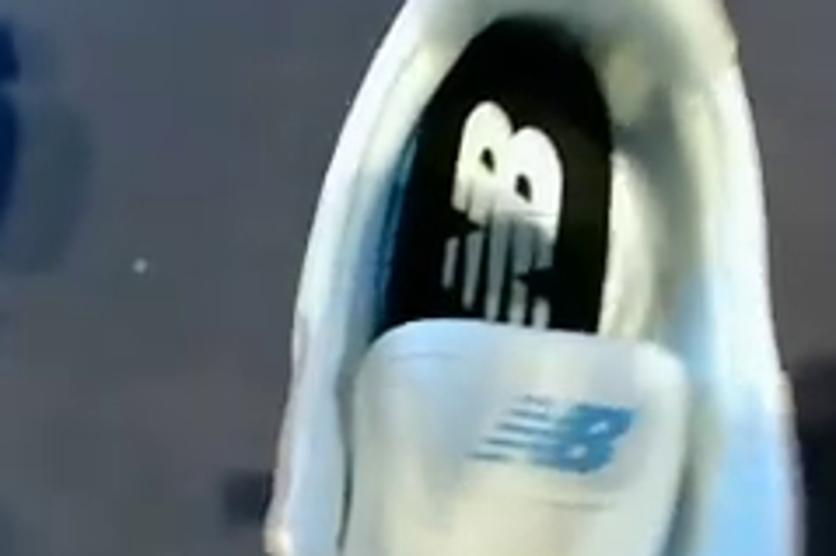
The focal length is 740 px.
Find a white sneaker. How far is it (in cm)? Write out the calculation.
Position in the image: (536, 424)
Opposite edges: (278, 465), (789, 408)
Apparent size = sqrt((789 - 278)**2 + (465 - 408)**2) = 514 px
Real size ~ 8.9 cm
Distance = focal length * real size / apparent size = 740 * 8.9 / 514 = 12.8 cm
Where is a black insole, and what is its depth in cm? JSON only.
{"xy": [505, 197], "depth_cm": 17.5}
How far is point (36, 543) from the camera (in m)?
0.232
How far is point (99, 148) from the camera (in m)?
0.233
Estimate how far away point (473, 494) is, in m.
0.128
